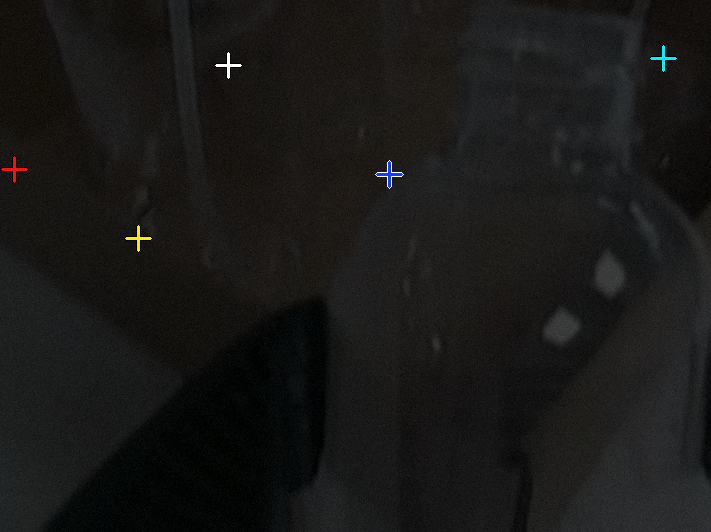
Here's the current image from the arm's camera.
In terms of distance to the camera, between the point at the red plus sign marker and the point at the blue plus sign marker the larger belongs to the point at the blue plus sign marker.
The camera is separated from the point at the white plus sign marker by 8 inches.
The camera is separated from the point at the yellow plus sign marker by 8 inches.
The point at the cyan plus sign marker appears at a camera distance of 9 inches.
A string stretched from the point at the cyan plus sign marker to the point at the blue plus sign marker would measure 3 inches.
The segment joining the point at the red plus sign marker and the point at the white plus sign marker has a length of 2 inches.
